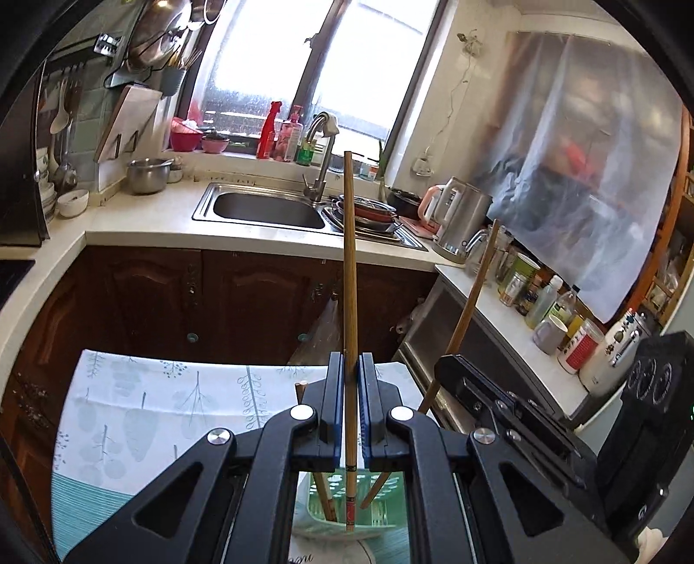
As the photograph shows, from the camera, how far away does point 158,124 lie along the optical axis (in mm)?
707

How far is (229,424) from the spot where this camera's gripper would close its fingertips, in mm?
325

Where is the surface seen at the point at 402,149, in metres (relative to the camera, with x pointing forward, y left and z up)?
(1.206, -0.289, 0.745)

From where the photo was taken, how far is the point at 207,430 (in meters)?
0.325

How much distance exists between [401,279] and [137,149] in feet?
3.667

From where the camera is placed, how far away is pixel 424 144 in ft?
3.912

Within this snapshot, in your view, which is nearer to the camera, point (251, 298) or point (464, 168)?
point (251, 298)

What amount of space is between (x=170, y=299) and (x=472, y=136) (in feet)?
5.046

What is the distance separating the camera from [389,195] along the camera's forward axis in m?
1.241

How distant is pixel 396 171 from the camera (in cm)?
124.9

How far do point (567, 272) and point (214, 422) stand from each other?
1090 millimetres

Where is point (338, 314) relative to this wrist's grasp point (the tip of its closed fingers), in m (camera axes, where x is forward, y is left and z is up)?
(0.735, 0.023, -0.029)

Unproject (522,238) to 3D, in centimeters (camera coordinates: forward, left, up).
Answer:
(88.1, -69.5, 22.2)

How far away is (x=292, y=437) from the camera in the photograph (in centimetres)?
7.0

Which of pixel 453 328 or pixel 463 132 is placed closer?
pixel 453 328

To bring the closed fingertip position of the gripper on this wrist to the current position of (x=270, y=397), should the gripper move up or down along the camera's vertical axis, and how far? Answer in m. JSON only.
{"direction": "down", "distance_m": 0.137}

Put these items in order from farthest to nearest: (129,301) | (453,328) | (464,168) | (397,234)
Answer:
(464,168) > (397,234) > (453,328) > (129,301)

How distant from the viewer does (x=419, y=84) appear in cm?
106.6

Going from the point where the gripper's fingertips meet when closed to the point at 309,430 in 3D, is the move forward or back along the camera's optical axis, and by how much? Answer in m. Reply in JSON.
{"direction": "back", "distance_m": 0.053}

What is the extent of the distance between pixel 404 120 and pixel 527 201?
2.540ft

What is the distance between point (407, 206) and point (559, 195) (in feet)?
2.281

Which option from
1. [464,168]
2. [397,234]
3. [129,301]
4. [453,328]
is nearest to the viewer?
[129,301]

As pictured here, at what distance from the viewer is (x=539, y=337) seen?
2.071ft

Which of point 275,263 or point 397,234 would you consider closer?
point 275,263

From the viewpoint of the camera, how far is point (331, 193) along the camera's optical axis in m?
1.203

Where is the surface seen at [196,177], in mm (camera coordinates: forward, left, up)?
(942, 640, 505)

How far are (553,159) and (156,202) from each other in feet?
4.765
